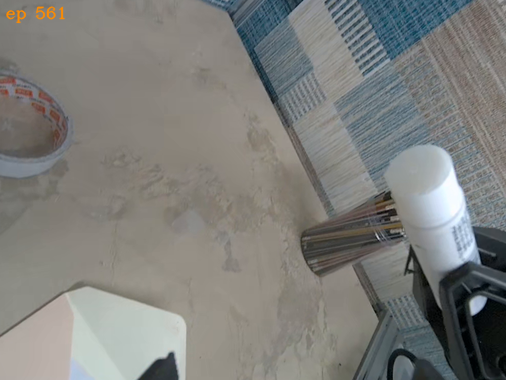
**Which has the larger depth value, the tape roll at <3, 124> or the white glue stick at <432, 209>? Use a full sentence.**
Depth comparison of the tape roll at <3, 124> and the white glue stick at <432, 209>: the farther is the tape roll.

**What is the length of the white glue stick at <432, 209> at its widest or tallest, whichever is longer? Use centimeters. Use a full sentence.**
The longest measurement of the white glue stick at <432, 209> is around 5.1 cm.

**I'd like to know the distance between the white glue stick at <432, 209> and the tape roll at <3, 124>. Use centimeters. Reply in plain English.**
Straight-line distance, the white glue stick at <432, 209> to the tape roll at <3, 124>: 37.2 cm.

